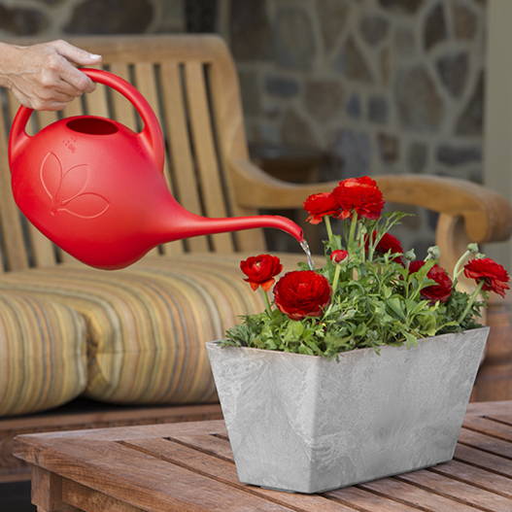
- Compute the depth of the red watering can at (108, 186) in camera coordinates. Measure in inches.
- 90.6 in from the camera.
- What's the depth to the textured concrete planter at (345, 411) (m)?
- Somewhere near 2.157 m.
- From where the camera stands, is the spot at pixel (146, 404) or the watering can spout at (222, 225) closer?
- Going with the watering can spout at (222, 225).
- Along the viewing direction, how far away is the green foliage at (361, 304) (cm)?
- The depth is 217.3 cm.
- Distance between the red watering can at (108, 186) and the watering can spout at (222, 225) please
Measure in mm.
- It comes to 164 mm.
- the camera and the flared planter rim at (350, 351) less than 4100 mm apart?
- Yes
